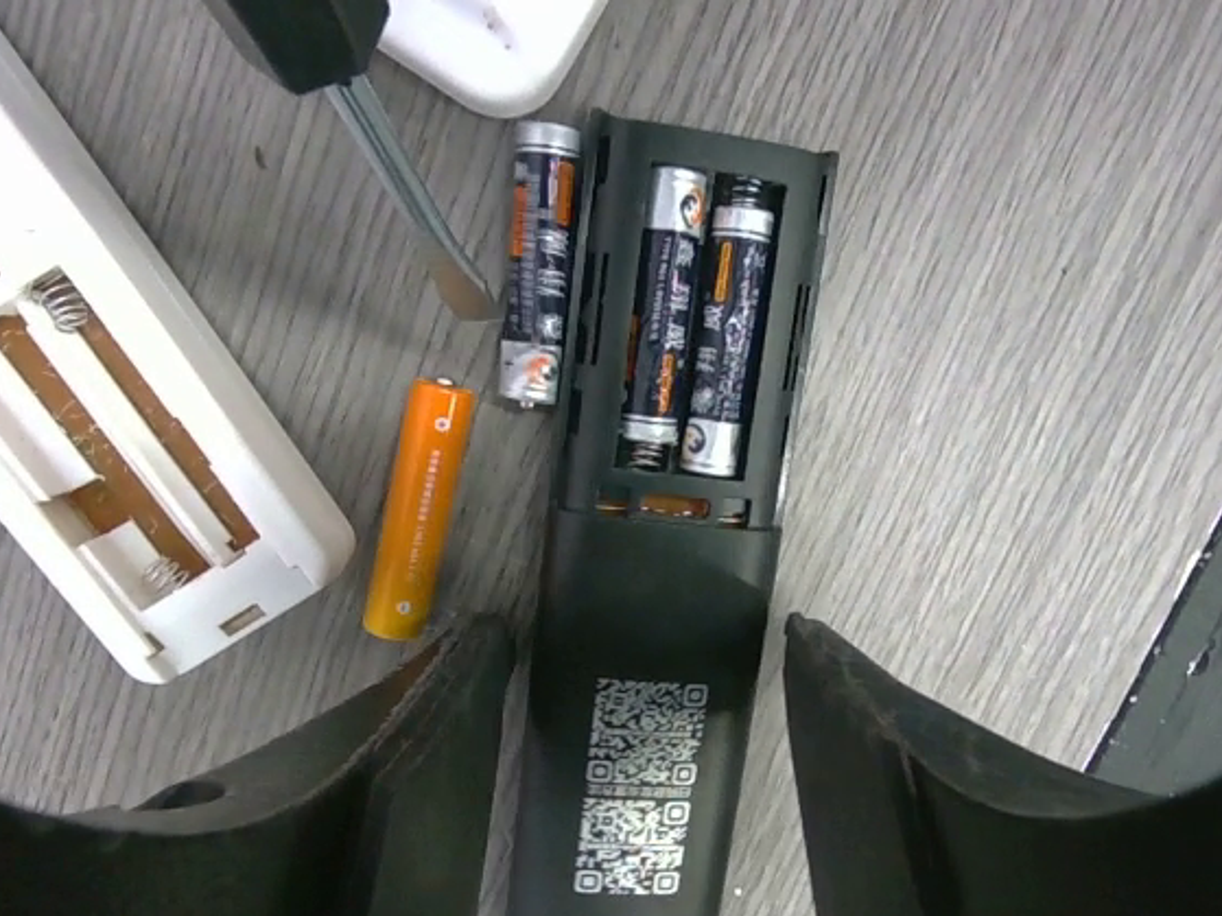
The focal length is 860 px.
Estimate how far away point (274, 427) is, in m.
0.14
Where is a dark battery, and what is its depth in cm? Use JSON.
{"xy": [742, 224], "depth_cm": 13.3}
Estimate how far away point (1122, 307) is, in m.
0.15
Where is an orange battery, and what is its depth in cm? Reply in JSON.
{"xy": [416, 519], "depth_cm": 14.1}
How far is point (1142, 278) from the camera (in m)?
0.15
